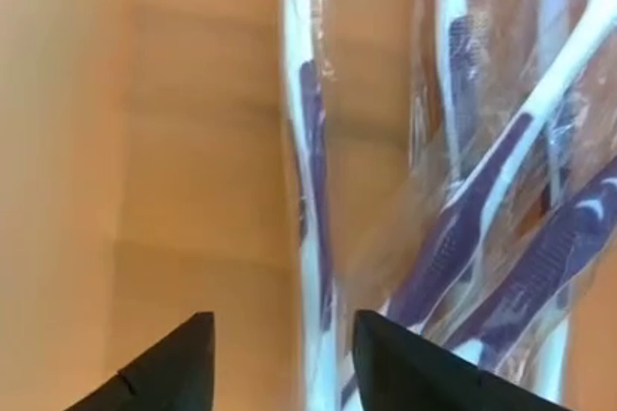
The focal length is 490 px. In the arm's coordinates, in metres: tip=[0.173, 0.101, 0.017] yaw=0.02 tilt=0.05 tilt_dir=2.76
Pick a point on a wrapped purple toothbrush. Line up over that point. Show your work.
Wrapped purple toothbrush: pixel (307, 198)
Spot straight below the gripper: (292, 290)
Gap right in the image ≈ 0.003 m
Gap up in the image ≈ 0.026 m
Image right, in the arm's axes = (cos(yaw), sin(yaw)) = (cos(0.02), sin(0.02)) = (1.000, 0.020)
Image up, in the arm's axes = (-sin(yaw), cos(yaw)) = (-0.020, 1.000)
Move = gap right × image right + gap up × image up = 0.003 × (1.000, 0.020) + 0.026 × (-0.020, 1.000) = (0.002, 0.026) m
New position = tip + move = (0.173, 0.101) + (0.002, 0.026) = (0.175, 0.127) m
Length of the move = √(0.002² + 0.026²) = 0.026 m
Lined up to begin with (within 0.02 m)? 0.026 ≥ 0.02, so no
